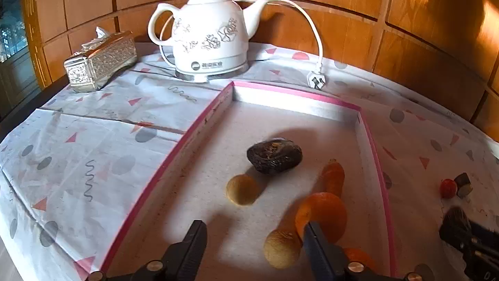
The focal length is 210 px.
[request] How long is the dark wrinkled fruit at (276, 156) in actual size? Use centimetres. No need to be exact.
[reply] Around 5 centimetres, longest side.
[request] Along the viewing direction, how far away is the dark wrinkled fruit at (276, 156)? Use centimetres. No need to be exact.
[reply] Roughly 18 centimetres from the viewpoint.
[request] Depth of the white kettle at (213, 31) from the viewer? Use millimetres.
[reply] I'd estimate 295 millimetres.
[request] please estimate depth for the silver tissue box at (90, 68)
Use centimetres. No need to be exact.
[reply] Roughly 32 centimetres.
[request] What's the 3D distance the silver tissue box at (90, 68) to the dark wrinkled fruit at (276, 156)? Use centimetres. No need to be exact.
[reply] Best guess: 45 centimetres.
